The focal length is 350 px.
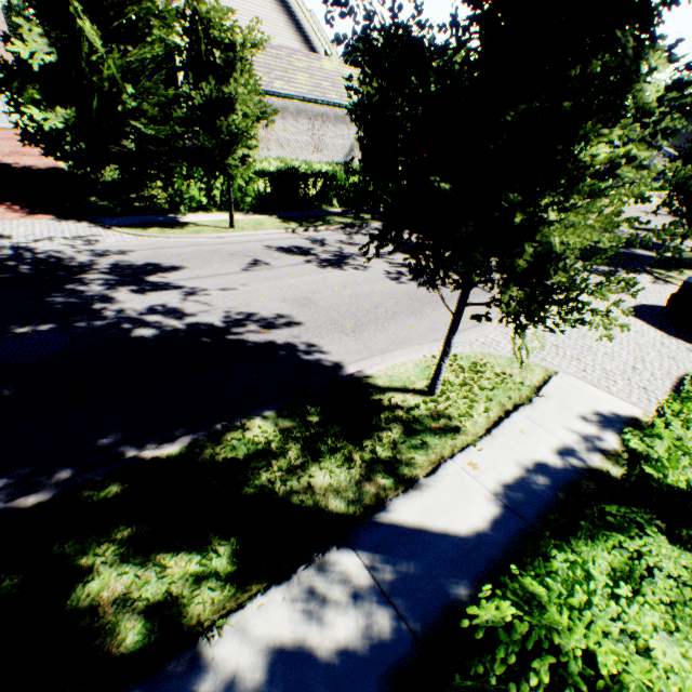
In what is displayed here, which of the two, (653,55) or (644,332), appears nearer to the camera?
(653,55)

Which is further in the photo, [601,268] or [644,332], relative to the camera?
[601,268]

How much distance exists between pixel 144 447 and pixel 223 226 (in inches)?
422

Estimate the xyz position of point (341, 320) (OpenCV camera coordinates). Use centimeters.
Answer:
(-11, -56, 768)

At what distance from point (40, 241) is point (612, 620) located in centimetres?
1371

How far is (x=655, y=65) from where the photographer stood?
260cm

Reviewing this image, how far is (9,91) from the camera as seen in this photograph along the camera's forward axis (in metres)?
10.9

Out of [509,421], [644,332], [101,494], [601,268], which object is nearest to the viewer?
[101,494]

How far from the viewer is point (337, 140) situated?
20672 mm

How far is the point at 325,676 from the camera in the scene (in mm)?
2566

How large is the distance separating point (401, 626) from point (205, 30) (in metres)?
13.5

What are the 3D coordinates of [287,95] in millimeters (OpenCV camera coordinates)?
(-3007, -12773, 17656)

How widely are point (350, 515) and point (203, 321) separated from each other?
5016mm

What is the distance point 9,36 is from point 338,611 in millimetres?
17947

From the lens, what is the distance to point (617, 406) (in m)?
5.86

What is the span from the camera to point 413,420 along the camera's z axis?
502cm

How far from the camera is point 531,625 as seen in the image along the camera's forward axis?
221 centimetres

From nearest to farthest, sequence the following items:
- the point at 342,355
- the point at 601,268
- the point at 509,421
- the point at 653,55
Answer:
1. the point at 653,55
2. the point at 509,421
3. the point at 342,355
4. the point at 601,268

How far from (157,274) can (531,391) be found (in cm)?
888

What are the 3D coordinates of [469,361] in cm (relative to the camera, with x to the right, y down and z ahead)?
(235, 30, 657)

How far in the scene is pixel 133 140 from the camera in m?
13.1

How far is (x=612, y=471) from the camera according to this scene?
4.57 metres

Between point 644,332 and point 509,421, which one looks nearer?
point 509,421
